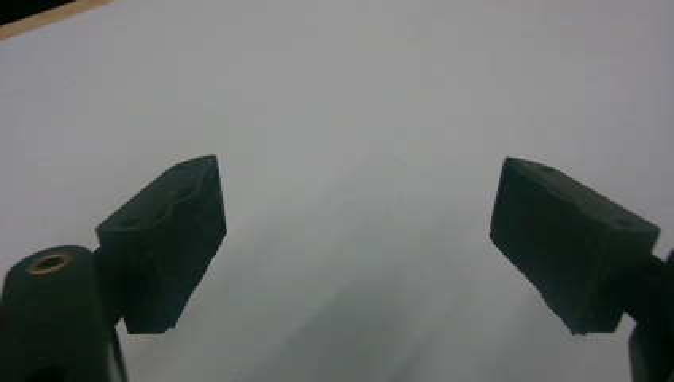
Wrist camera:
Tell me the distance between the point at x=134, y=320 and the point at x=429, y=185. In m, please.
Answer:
0.128
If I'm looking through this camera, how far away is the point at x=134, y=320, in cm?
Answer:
7.1
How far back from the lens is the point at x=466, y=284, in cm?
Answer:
13.2
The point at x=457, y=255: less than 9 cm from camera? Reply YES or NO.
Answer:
NO.
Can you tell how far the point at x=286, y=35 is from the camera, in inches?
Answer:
10.3
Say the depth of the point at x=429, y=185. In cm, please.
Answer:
16.2
